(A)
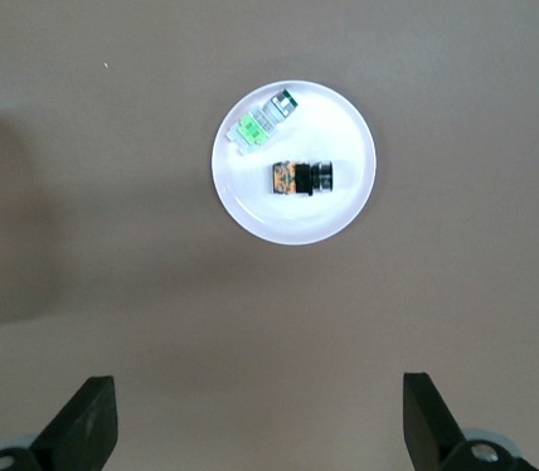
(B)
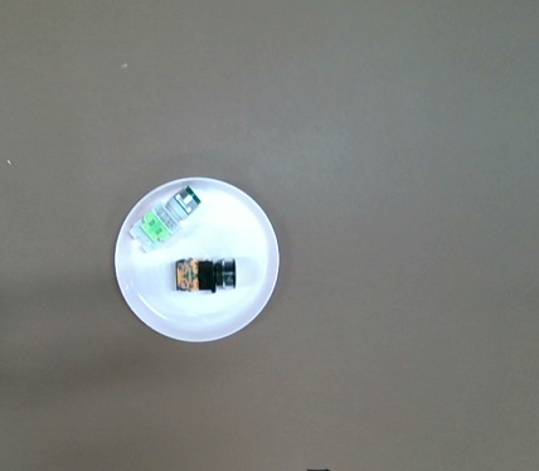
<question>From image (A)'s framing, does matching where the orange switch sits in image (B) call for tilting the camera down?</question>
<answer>no</answer>
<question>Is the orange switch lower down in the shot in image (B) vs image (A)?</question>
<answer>yes</answer>
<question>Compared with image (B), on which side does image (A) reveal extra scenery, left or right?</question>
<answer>left</answer>
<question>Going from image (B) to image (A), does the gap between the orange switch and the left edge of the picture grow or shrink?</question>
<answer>grow</answer>
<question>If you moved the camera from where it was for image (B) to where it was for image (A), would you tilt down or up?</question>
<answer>down</answer>
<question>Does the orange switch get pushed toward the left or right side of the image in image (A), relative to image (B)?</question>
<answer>right</answer>
